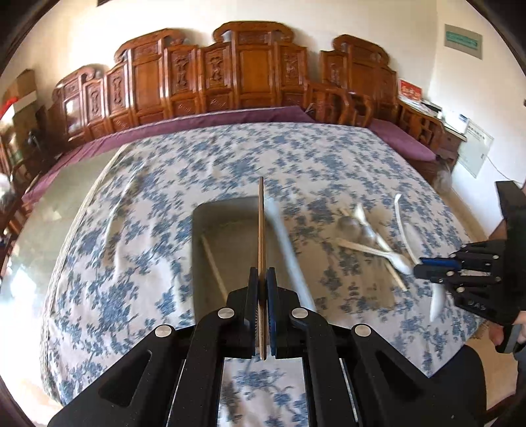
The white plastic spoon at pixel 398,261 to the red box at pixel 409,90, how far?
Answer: The distance separating the white plastic spoon at pixel 398,261 and the red box at pixel 409,90 is roughly 179.3 cm.
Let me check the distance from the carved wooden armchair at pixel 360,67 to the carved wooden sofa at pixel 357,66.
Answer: distance from the carved wooden armchair at pixel 360,67 to the carved wooden sofa at pixel 357,66 is roughly 2.6 cm
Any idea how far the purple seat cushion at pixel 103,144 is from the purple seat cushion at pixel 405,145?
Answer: From the purple seat cushion at pixel 103,144 to the purple seat cushion at pixel 405,145 it is 183.0 cm.
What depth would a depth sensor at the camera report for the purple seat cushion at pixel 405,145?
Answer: The purple seat cushion at pixel 405,145 is at a depth of 88.8 cm.
